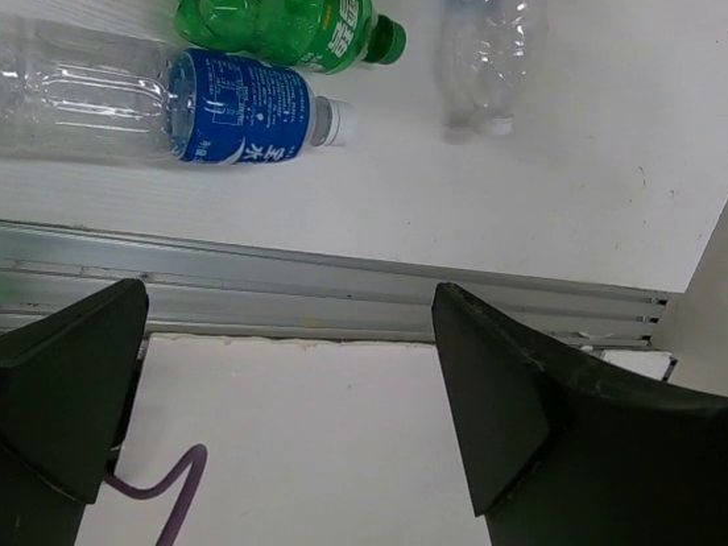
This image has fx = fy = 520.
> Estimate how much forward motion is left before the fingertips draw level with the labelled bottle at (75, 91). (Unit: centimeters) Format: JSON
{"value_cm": 13.6}
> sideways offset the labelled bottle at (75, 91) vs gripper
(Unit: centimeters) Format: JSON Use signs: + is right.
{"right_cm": -11.1}
